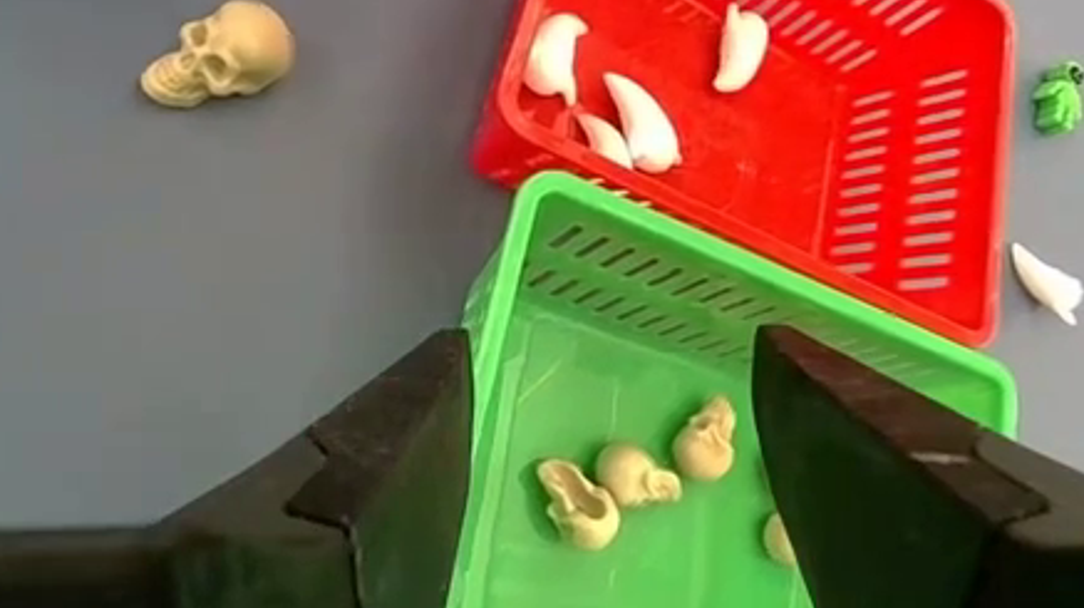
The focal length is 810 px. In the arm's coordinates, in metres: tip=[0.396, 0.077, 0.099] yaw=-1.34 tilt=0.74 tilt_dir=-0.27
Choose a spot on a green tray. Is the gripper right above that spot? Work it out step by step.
Green tray: at (740, 467)
Where the gripper would land: (414, 423)
Offset right in the picture: about 0.098 m
Offset up in the picture: about -0.010 m
Picture right, in the arm's axes = (cos(yaw), sin(yaw)) = (cos(-1.34), sin(-1.34)) = (0.229, -0.973)
Picture up, in the arm's axes = (-sin(yaw), cos(yaw)) = (0.973, 0.229)
Move = offset right * picture right + offset up * picture up = 0.098 * (0.229, -0.973) + (-0.010) * (0.973, 0.229) = (0.013, -0.098) m
New position = tip + move = (0.396, 0.077) + (0.013, -0.098) = (0.409, -0.021) m
Distance to move = sqrt(0.013^2 + (-0.098)^2) = 0.099 m
Lined up (within 0.02 m)? 0.099 >= 0.02, so no
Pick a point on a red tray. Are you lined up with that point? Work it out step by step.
Red tray: at (787, 70)
Where the gripper would land: (414, 423)
Offset right in the picture: about 0.123 m
Offset up in the picture: about 0.122 m
Picture right, in the arm's axes = (cos(yaw), sin(yaw)) = (cos(-1.34), sin(-1.34)) = (0.229, -0.973)
Picture up, in the arm's axes = (-sin(yaw), cos(yaw)) = (0.973, 0.229)
Move = offset right * picture right + offset up * picture up = 0.123 * (0.229, -0.973) + 0.122 * (0.973, 0.229) = (0.147, -0.092) m
New position = tip + move = (0.396, 0.077) + (0.147, -0.092) = (0.543, -0.015) m
Distance to move = sqrt(0.147^2 + (-0.092)^2) = 0.173 m
Lined up (within 0.02 m)? 0.173 >= 0.02, so no
